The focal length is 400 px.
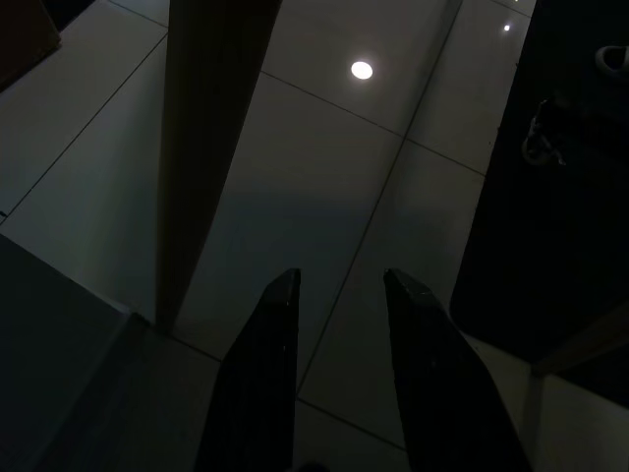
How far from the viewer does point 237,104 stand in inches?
8.56

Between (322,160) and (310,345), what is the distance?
379 mm

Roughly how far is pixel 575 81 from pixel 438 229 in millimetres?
621

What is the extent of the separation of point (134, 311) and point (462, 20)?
1.06 m

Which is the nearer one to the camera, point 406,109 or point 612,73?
point 406,109

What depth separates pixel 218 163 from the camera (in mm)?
258

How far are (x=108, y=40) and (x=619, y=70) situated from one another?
4.283ft

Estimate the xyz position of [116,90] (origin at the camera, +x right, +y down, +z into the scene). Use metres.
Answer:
(-0.420, -0.312, 0.813)

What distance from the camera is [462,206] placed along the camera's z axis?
0.82 metres

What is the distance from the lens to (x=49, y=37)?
2.640ft

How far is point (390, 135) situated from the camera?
86.5 cm

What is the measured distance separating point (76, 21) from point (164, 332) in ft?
2.44

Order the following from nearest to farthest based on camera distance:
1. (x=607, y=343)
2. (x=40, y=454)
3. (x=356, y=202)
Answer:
(x=40, y=454)
(x=607, y=343)
(x=356, y=202)

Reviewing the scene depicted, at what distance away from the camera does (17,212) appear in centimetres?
68.8

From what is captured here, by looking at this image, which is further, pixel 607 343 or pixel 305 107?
pixel 305 107

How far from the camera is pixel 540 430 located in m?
0.68

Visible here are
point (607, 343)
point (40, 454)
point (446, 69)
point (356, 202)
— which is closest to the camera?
point (40, 454)

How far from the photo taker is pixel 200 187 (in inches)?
10.81

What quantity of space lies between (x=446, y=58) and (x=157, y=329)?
91.1 cm

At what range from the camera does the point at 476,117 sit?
916 millimetres

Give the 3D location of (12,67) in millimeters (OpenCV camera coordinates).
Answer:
(-614, -347, 779)

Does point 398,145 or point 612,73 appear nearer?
point 398,145

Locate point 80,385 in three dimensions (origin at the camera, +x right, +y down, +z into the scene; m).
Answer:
(-0.301, 0.188, 0.492)
